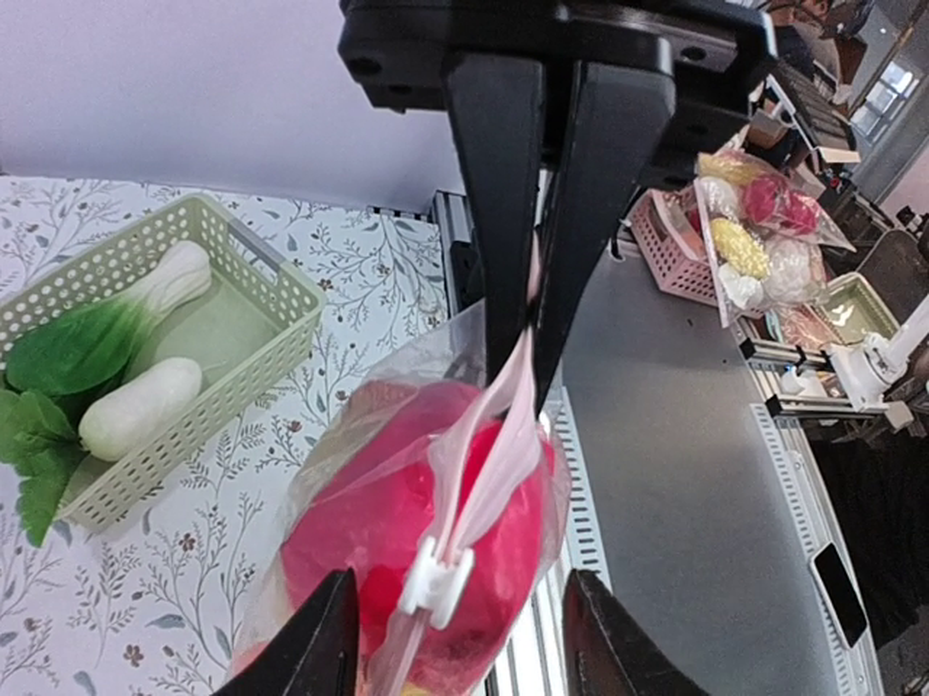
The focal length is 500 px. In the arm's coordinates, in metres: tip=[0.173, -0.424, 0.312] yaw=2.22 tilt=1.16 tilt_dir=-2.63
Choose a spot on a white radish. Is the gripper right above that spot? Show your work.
White radish: at (121, 421)
Going straight down, the gripper lands at: (461, 591)
Offset right in the picture ≈ -0.190 m
Offset up in the picture ≈ 0.129 m
Picture right, in the arm's axes = (cos(yaw), sin(yaw)) = (cos(2.22), sin(2.22)) = (-0.605, 0.797)
Picture up, in the arm's axes = (-sin(yaw), cos(yaw)) = (-0.797, -0.605)
Move = offset right · picture right + offset up · picture up = -0.190 · (-0.605, 0.797) + 0.129 · (-0.797, -0.605) = (0.012, -0.229) m
Goal = tip + move = (0.173, -0.424) + (0.012, -0.229) = (0.185, -0.653) m
Length of the move = √(0.012² + (-0.229)²) = 0.229 m
Lined up (within 0.02 m)? 0.229 ≥ 0.02, so no
